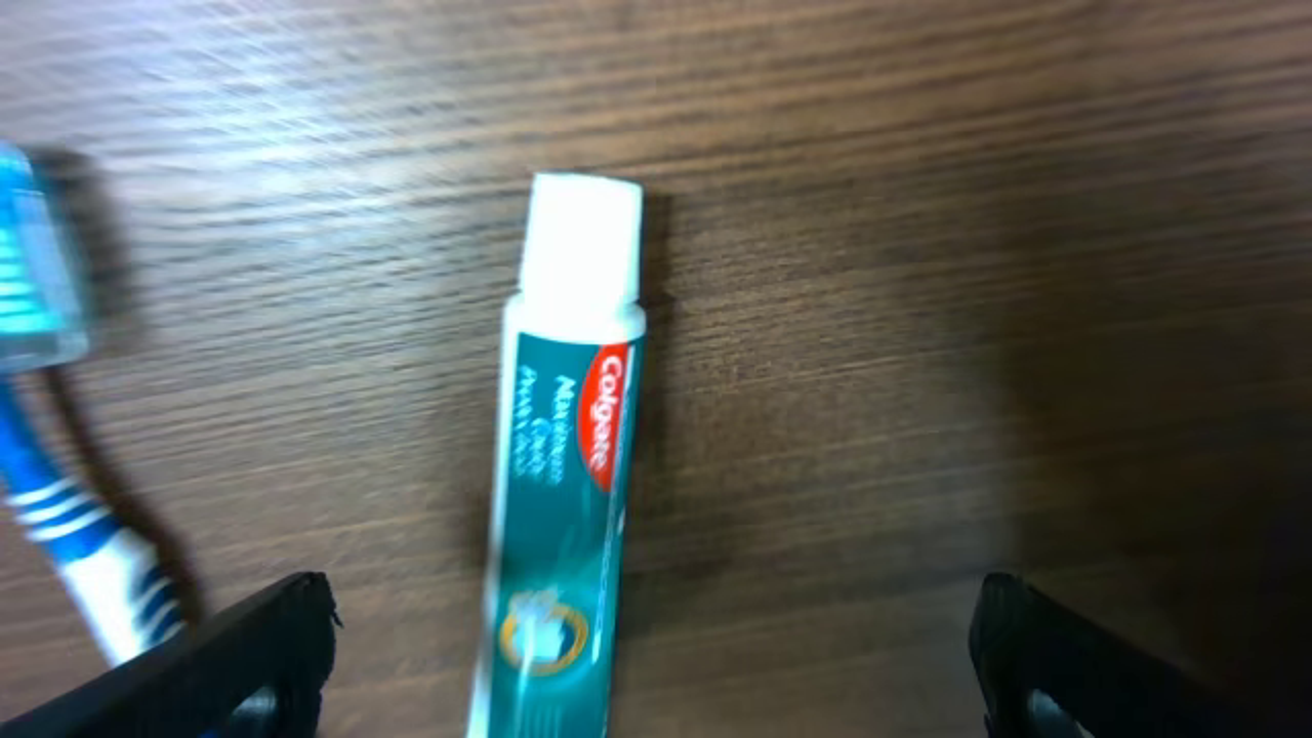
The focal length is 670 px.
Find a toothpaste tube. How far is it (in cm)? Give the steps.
Pixel: (577, 318)
Endpoints: (498, 453), (627, 465)
Size in the image = √((627 - 498)² + (465 - 453)²) = 130 px
True size ≈ 2.0 cm
Distance from the camera = focal length · true size / size in the image = 670 · 2.0 / 130 = 10.3 cm
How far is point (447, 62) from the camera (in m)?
0.106
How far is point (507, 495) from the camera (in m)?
0.106
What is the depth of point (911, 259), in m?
0.115
